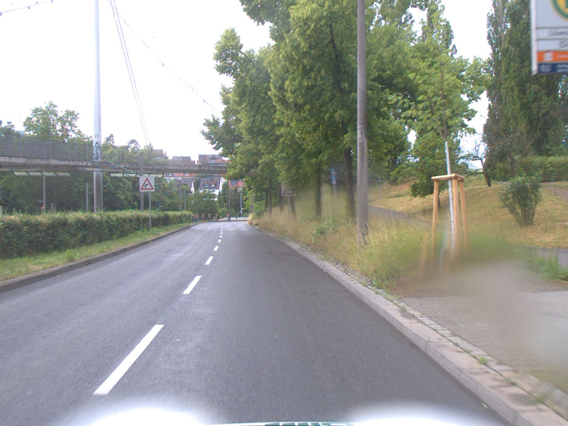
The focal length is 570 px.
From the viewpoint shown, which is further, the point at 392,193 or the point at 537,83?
the point at 392,193

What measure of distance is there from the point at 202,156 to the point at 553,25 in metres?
49.4

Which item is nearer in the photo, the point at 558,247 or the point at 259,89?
the point at 558,247

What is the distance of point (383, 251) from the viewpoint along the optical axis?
1270cm

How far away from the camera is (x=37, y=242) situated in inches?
716

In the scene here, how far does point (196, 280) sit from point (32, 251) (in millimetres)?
7863

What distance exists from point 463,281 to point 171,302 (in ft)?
16.9

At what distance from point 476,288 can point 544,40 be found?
18.9ft

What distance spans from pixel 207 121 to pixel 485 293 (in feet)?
121

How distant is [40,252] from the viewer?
60.5 ft

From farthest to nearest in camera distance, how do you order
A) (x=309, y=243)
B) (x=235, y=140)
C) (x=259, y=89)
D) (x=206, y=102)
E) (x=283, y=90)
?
(x=206, y=102) → (x=235, y=140) → (x=259, y=89) → (x=309, y=243) → (x=283, y=90)

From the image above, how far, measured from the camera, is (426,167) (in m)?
32.2

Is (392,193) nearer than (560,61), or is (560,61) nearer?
(560,61)

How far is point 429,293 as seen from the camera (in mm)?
9675

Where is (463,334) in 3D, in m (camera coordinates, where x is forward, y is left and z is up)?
(6.54, -2.05, -1.32)

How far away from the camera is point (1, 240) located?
1580 cm

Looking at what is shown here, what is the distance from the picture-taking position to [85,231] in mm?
23617

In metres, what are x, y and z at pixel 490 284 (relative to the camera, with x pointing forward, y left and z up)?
(10.06, -3.62, -1.20)

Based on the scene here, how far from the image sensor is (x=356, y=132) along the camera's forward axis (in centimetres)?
1807

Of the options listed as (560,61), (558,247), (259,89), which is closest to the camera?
(560,61)

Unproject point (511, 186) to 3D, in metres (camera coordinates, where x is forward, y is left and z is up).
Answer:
(22.66, -8.95, 0.98)

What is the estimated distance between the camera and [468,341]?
6180 millimetres

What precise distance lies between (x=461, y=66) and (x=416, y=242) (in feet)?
16.3
